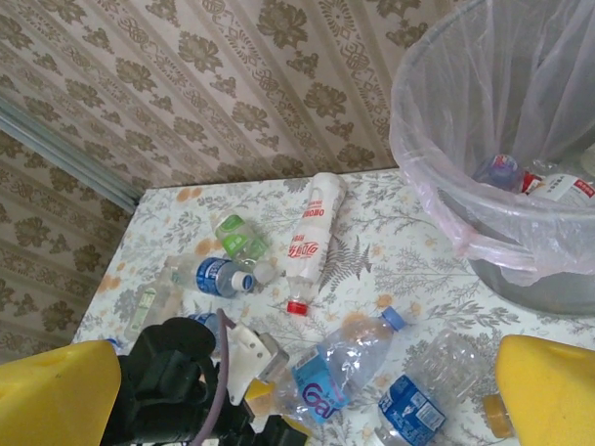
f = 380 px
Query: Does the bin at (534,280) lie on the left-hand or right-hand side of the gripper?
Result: right
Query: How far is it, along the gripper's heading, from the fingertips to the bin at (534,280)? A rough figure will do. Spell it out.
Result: seven inches
